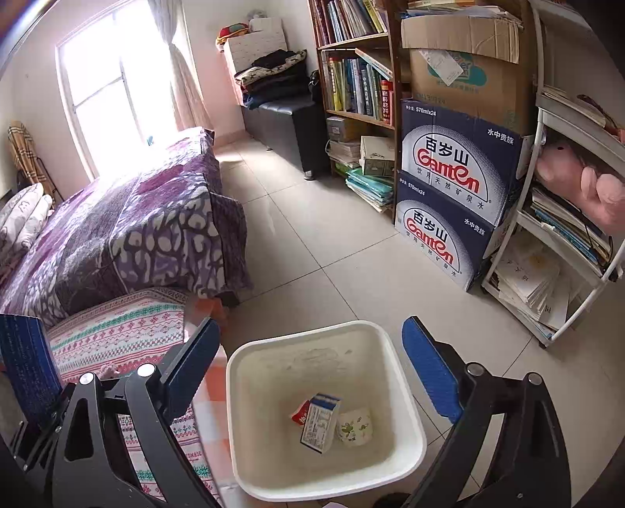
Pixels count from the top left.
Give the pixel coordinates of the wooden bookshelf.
(359, 78)
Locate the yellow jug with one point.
This photo doesn't show any yellow jug.
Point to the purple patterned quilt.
(149, 219)
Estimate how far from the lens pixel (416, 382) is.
The camera depth at pixel (416, 382) is 0.467 metres.
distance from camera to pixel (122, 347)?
Pixel (122, 347) is at a depth of 0.314 metres.
